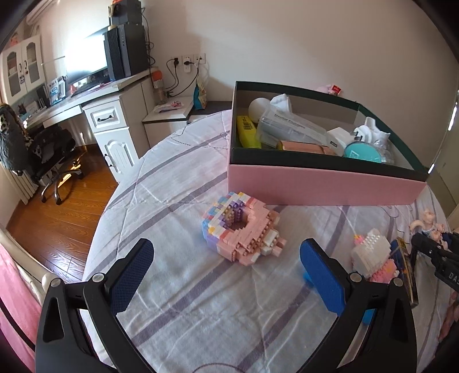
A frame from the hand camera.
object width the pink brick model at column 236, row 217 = 2.4 inches
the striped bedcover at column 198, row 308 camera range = 3.9 inches
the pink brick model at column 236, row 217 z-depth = 5.6 inches
